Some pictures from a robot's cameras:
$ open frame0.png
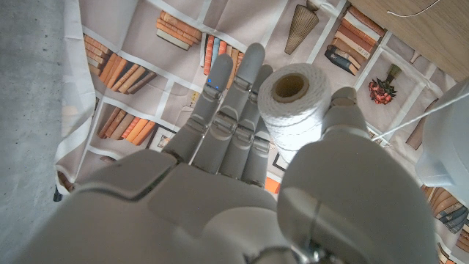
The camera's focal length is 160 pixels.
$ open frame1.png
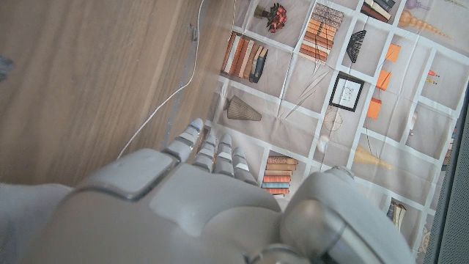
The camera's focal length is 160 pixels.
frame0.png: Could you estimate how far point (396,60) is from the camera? 20 inches
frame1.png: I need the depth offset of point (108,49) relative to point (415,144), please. -18 inches
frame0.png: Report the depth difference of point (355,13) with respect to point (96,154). -3 inches
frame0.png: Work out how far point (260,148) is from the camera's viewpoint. 5 inches
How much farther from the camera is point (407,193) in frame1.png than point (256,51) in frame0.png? 18 inches
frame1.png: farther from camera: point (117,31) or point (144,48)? point (144,48)
